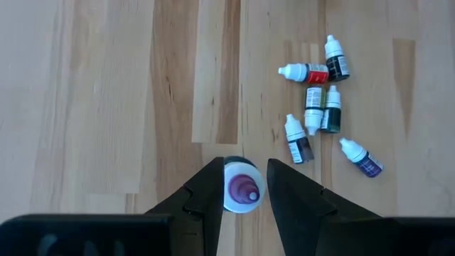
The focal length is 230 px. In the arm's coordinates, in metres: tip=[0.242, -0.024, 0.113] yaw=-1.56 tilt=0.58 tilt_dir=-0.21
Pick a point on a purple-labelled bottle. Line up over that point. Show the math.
Purple-labelled bottle: at (359, 156)
Spot straight below the gripper: (246, 171)
Error right in the picture ≈ 0.131 m
Error up in the picture ≈ 0.019 m
Picture right, in the arm's axes = (cos(yaw), sin(yaw)) = (cos(-1.56), sin(-1.56)) = (0.011, -1.000)
Picture up, in the arm's axes = (-sin(yaw), cos(yaw)) = (1.000, 0.011)
Move = error right * picture right + error up * picture up = 0.131 * (0.011, -1.000) + 0.019 * (1.000, 0.011) = (0.020, -0.131) m
New position = tip + move = (0.242, -0.024) + (0.020, -0.131) = (0.262, -0.155) m
Distance to move = sqrt(0.020^2 + (-0.131)^2) = 0.133 m
Lined up before moving (within 0.02 m)? 0.133 >= 0.02, so no
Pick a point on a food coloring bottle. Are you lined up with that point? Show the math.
Food coloring bottle: at (335, 59)
Spot straight below the gripper: (246, 171)
Error right in the picture ≈ 0.110 m
Error up in the picture ≈ 0.115 m
Picture right, in the arm's axes = (cos(yaw), sin(yaw)) = (cos(-1.56), sin(-1.56)) = (0.011, -1.000)
Picture up, in the arm's axes = (-sin(yaw), cos(yaw)) = (1.000, 0.011)
Move = error right * picture right + error up * picture up = 0.110 * (0.011, -1.000) + 0.115 * (1.000, 0.011) = (0.116, -0.109) m
New position = tip + move = (0.242, -0.024) + (0.116, -0.109) = (0.358, -0.133) m
Distance to move = sqrt(0.116^2 + (-0.109)^2) = 0.159 m
Lined up (within 0.02 m)? 0.159 >= 0.02, so no
